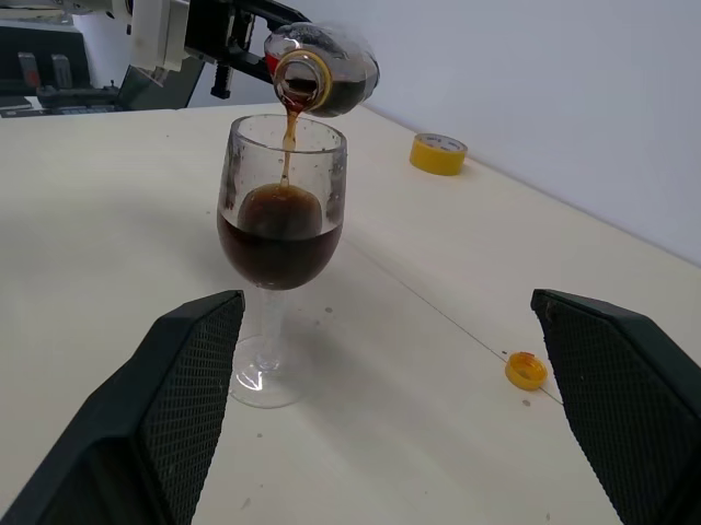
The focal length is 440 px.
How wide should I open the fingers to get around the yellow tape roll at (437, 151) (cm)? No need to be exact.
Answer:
8 centimeters
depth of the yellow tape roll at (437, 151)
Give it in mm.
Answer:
667 millimeters
